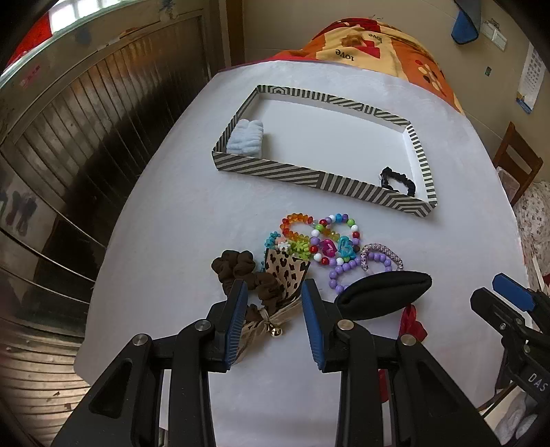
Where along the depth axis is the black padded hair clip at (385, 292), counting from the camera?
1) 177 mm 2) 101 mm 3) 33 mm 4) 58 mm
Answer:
1
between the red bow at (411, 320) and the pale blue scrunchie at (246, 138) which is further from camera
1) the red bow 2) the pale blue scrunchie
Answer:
2
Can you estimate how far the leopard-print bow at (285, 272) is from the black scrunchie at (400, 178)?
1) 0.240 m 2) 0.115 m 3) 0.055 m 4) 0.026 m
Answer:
1
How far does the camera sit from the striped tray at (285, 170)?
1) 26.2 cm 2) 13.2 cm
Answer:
1
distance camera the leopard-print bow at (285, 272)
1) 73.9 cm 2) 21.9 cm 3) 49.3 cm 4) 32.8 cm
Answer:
2
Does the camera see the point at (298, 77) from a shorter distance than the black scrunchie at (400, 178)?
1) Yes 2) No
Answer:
2
